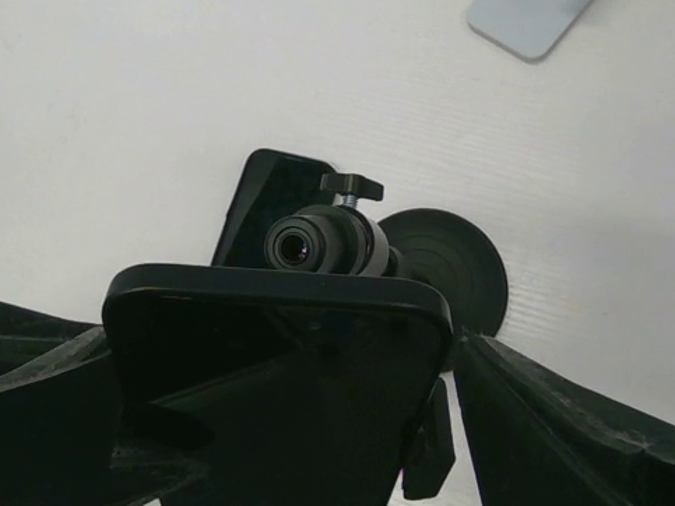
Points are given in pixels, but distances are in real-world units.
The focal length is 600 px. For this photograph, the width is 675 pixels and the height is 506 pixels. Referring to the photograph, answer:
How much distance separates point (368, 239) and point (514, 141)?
0.248m

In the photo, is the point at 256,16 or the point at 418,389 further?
the point at 256,16

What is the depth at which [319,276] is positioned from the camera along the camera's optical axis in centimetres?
11.3

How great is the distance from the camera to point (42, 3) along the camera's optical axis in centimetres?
56.8

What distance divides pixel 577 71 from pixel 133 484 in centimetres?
39.3

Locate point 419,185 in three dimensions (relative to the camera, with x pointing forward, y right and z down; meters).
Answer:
(0.436, 0.058, -0.048)

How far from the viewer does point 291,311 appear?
0.369 feet

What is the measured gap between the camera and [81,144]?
522 millimetres

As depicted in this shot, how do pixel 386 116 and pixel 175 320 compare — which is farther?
pixel 386 116

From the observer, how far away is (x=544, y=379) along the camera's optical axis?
4.27 inches

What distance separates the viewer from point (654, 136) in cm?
40.3

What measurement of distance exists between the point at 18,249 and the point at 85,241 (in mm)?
72

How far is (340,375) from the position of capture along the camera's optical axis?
127 mm

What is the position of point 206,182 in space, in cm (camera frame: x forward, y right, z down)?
(48.2, -10.6, -5.7)

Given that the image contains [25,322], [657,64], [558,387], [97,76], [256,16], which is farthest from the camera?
[97,76]

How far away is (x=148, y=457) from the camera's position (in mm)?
149

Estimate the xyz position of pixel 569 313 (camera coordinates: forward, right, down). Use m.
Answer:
(0.395, 0.148, 0.039)

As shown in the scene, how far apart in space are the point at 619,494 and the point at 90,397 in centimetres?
9.4

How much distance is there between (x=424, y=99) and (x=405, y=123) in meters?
0.022

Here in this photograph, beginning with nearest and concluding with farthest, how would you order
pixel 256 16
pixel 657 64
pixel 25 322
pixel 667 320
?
pixel 25 322
pixel 667 320
pixel 657 64
pixel 256 16

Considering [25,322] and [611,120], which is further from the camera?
[611,120]

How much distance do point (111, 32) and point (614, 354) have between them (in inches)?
19.10

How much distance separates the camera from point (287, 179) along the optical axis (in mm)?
451
